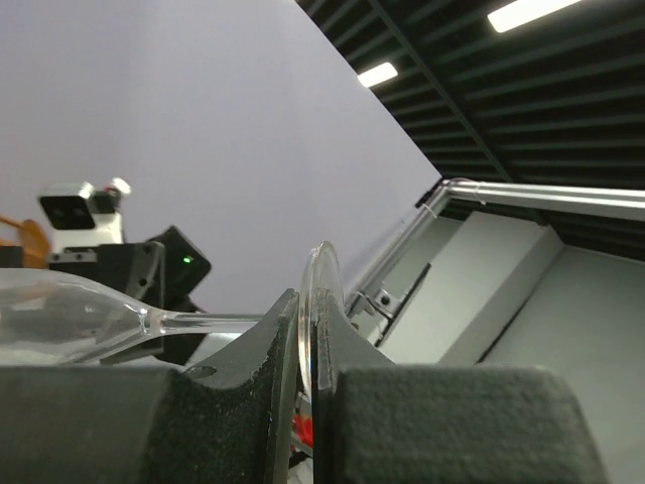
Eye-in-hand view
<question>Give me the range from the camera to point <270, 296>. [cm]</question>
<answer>About 92.1 cm</answer>
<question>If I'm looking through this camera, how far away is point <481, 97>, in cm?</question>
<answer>About 289.8 cm</answer>
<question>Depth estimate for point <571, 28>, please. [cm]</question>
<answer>About 204.1 cm</answer>
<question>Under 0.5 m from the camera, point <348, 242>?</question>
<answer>No</answer>
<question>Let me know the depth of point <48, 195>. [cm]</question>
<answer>About 35.0 cm</answer>
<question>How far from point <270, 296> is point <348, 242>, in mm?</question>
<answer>About 225 mm</answer>
